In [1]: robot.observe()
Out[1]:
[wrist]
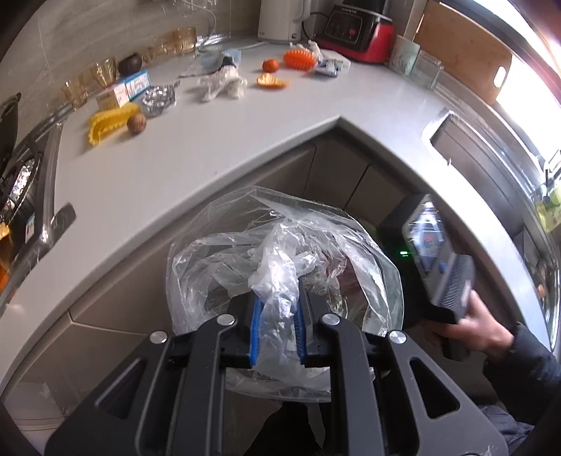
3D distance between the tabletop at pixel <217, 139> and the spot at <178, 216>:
10 cm
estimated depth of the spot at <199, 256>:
14 cm
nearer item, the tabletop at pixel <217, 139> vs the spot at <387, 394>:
the spot at <387, 394>
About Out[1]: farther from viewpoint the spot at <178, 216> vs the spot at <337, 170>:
the spot at <337, 170>
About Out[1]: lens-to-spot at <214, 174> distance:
21 cm
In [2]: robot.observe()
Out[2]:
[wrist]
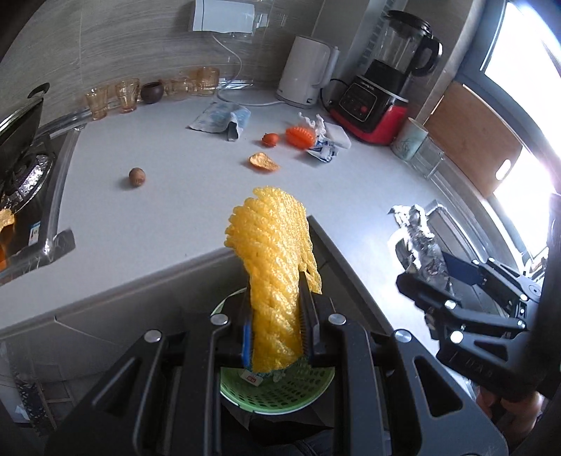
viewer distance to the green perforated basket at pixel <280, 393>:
40 cm
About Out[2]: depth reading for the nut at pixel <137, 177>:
29 cm
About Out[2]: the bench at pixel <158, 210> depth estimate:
29 cm
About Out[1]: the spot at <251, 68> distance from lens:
36 cm
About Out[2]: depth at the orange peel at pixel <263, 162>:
40 cm
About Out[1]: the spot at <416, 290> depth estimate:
14 cm
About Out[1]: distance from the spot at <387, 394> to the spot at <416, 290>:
12 cm
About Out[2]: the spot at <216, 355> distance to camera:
6 cm
